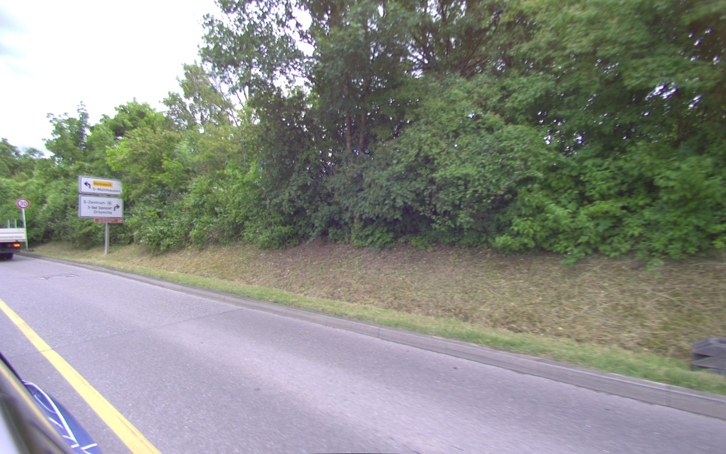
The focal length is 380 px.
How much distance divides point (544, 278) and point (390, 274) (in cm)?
286

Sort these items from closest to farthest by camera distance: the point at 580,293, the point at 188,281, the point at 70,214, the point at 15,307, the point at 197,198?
the point at 580,293
the point at 15,307
the point at 188,281
the point at 197,198
the point at 70,214

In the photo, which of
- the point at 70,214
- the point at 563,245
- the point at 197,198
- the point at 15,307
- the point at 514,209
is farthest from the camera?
the point at 70,214

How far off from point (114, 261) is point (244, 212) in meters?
8.32

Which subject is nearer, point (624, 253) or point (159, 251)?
point (624, 253)

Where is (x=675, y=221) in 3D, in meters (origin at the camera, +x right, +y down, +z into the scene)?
(4.23, -0.05, 5.02)

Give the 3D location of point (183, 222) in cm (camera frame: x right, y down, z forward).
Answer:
(-681, -12, 1478)

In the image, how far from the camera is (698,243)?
4.88 metres

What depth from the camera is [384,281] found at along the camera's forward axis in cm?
748

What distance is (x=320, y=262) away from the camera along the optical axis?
923 centimetres

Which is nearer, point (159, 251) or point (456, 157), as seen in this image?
point (456, 157)

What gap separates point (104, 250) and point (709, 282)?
73.5ft

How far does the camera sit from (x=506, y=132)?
5.95 meters

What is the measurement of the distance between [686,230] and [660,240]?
53 centimetres

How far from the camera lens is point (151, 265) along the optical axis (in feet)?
47.0

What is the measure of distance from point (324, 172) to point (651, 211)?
7.24m

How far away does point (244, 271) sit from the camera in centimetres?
1051

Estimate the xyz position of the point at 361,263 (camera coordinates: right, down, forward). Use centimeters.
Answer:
(9, 81, 846)

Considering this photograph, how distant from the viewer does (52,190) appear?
942 inches

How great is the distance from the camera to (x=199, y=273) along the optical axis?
11.6 m

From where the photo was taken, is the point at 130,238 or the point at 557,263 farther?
the point at 130,238

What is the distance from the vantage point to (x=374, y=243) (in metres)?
8.86

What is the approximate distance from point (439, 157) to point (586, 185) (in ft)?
7.95
